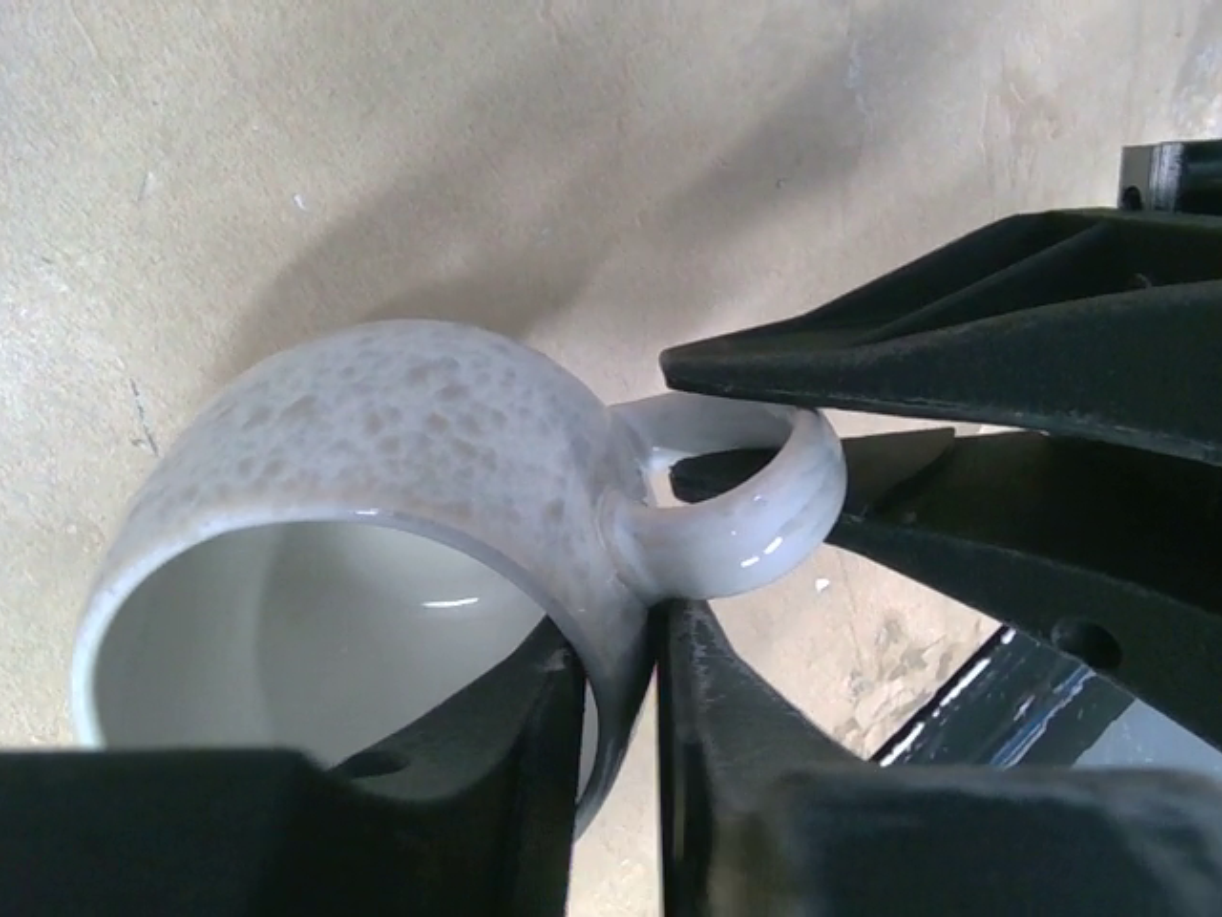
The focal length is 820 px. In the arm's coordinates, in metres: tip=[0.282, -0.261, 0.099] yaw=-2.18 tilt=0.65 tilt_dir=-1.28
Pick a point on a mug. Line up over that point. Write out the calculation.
Mug: at (390, 507)
Where the gripper would land: (513, 459)
Offset right in the picture ≈ -0.041 m
Offset up in the picture ≈ 0.032 m (measured parallel to the ground, though from here the point appears below the landing spot)
Picture right, in the arm's axes = (cos(yaw), sin(yaw)) = (cos(-2.18), sin(-2.18)) = (-0.572, -0.820)
Picture up, in the arm's axes = (-sin(yaw), cos(yaw)) = (0.820, -0.572)
Move = offset right × picture right + offset up × picture up = -0.041 × (-0.572, -0.820) + 0.032 × (0.820, -0.572) = (0.050, 0.015) m
Goal = tip + move = (0.282, -0.261) + (0.050, 0.015) = (0.332, -0.246) m
Distance to move = √(0.050² + 0.015²) = 0.052 m
Lined up already (within 0.02 m)? 0.052 ≥ 0.02, so no
